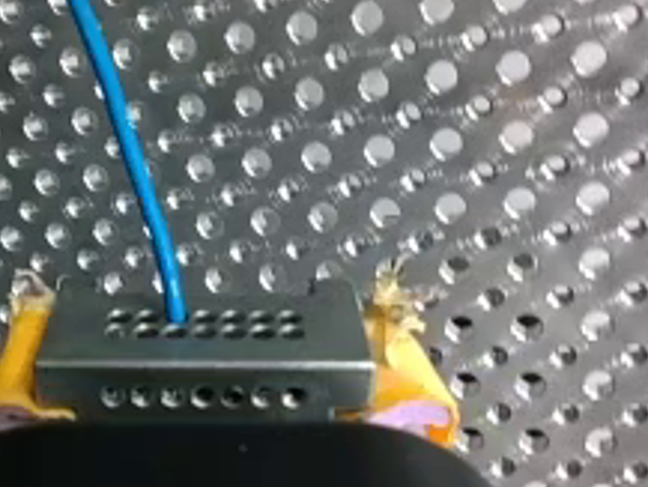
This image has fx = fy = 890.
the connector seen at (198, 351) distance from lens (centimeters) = 11.4
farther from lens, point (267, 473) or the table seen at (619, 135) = table seen at (619, 135)
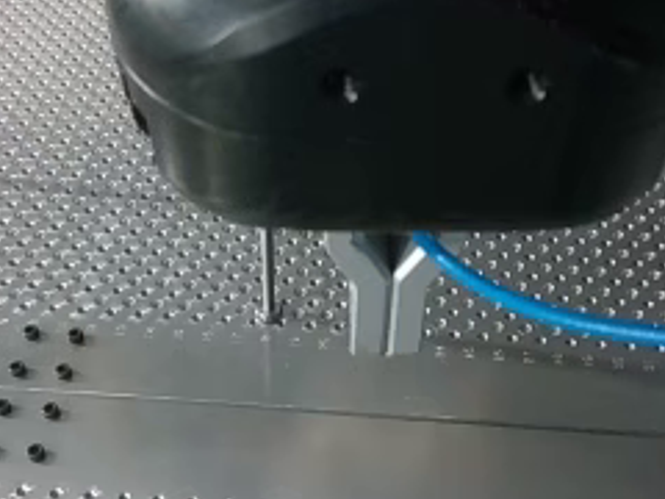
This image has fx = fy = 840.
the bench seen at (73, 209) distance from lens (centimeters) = 65.6
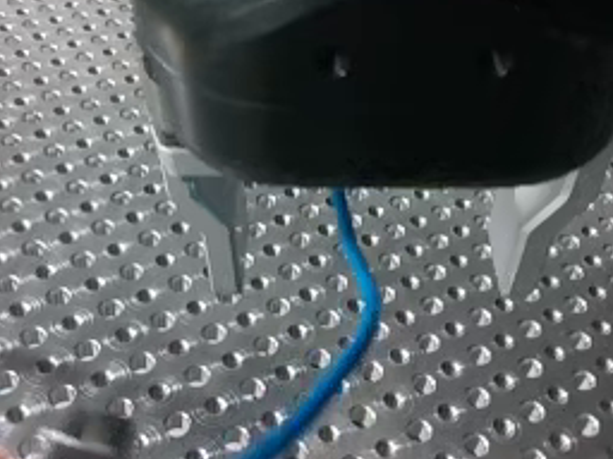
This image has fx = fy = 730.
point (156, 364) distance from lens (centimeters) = 25.8
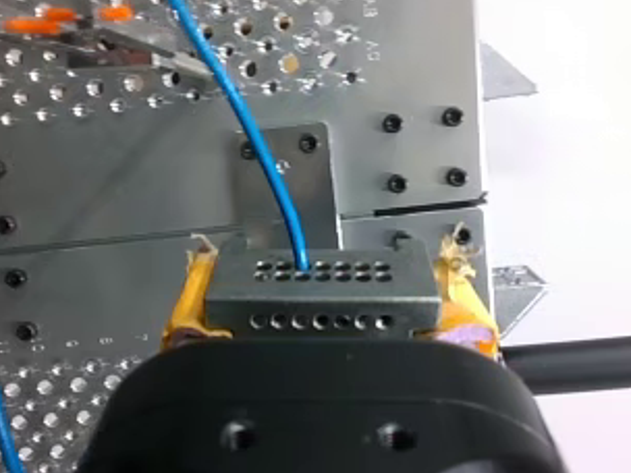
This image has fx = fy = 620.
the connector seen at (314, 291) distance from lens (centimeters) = 11.1
